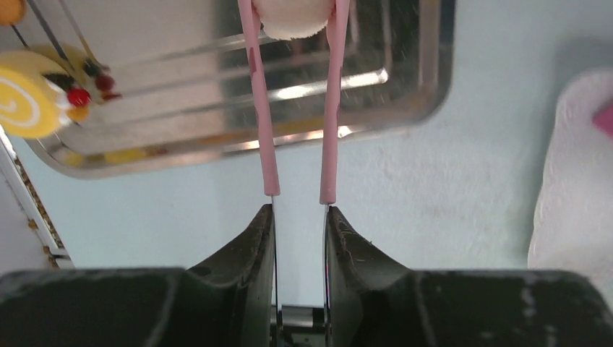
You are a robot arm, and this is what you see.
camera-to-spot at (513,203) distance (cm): 30.4
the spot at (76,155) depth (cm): 27.7
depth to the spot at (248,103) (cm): 25.2
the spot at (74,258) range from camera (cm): 36.0
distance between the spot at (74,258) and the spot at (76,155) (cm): 15.7
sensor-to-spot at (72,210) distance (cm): 32.0
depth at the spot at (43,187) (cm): 30.4
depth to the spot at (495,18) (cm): 21.6
